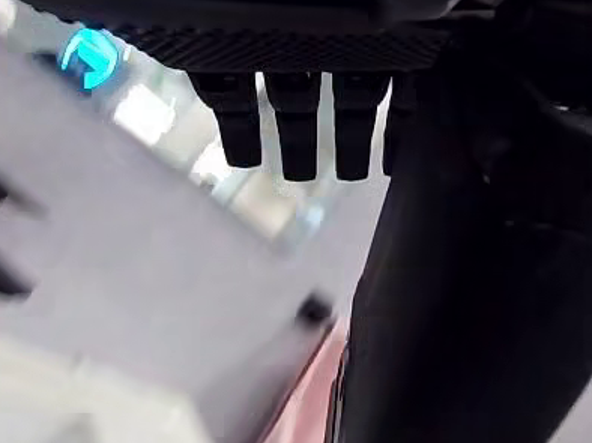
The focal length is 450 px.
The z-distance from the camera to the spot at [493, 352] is 0.058 meters.
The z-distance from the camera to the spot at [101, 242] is 0.586 meters.
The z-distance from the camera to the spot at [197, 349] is 0.673 meters.
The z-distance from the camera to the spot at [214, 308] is 0.673 meters.
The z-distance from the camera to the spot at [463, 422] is 0.065 meters.
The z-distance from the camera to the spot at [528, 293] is 0.053 meters.
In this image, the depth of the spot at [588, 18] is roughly 0.046 meters.
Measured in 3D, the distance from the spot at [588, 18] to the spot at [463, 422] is 0.056 meters.
